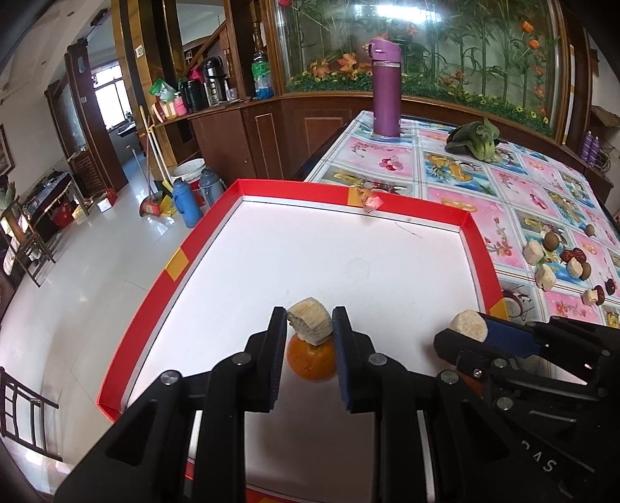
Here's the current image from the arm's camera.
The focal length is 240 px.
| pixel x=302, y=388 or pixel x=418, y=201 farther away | pixel x=418, y=201 |
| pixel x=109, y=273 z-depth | 132.9cm |
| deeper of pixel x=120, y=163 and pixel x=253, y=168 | pixel x=120, y=163 |
